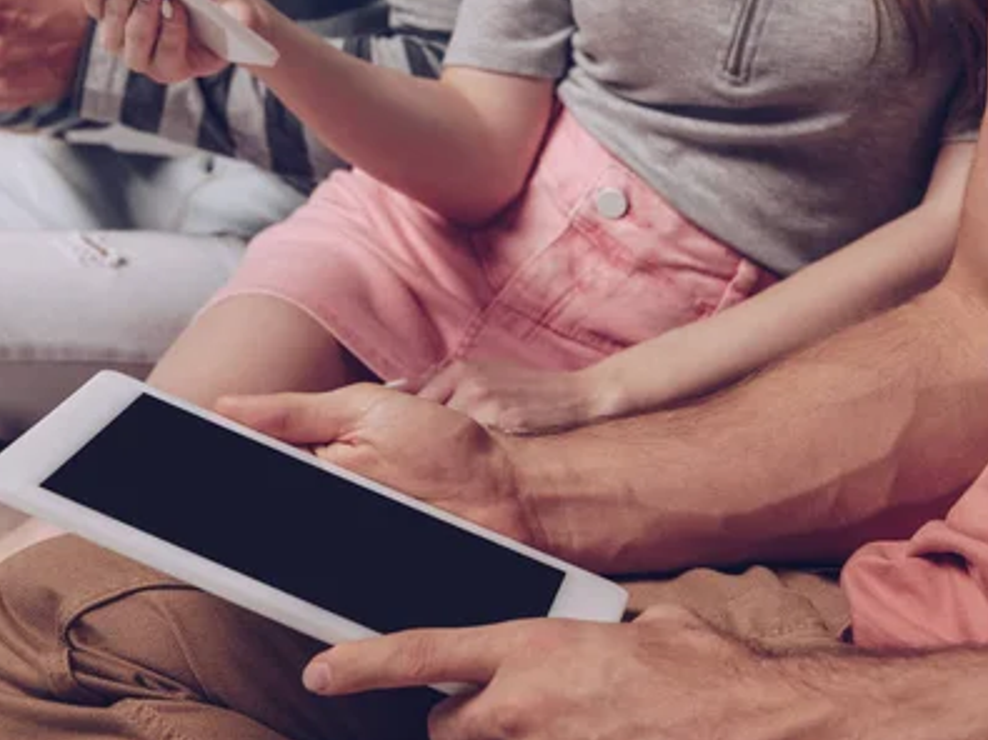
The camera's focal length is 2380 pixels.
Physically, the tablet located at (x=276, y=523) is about 0.220 m in length.
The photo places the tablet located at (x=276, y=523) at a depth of 0.827 m.
